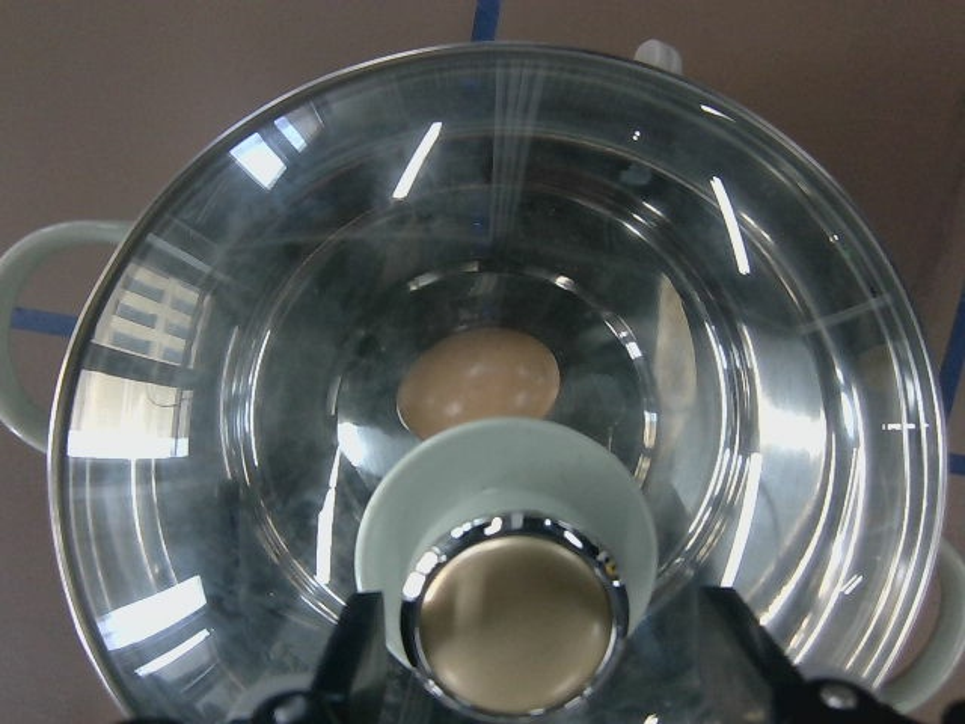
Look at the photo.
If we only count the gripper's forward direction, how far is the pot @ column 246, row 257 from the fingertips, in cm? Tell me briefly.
About 6.1 cm along the axis.

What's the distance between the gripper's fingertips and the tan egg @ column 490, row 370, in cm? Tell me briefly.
About 10.9 cm.

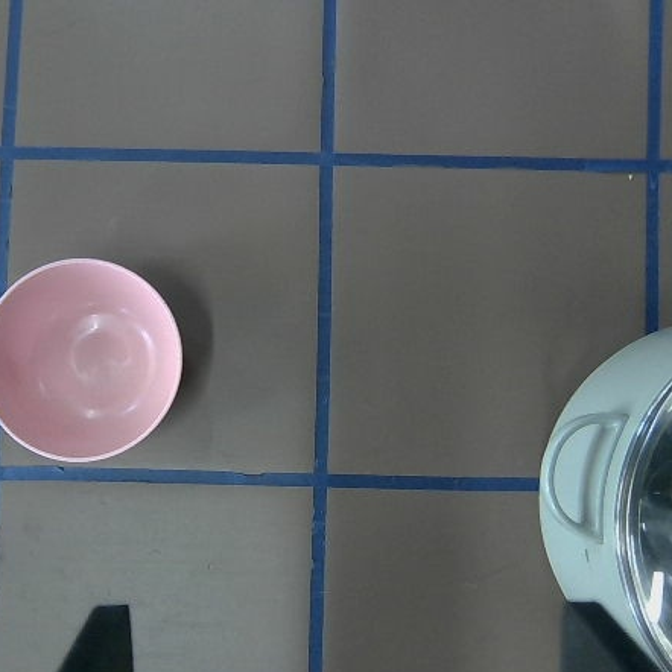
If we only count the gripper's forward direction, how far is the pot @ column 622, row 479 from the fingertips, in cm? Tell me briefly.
About 22.0 cm along the axis.

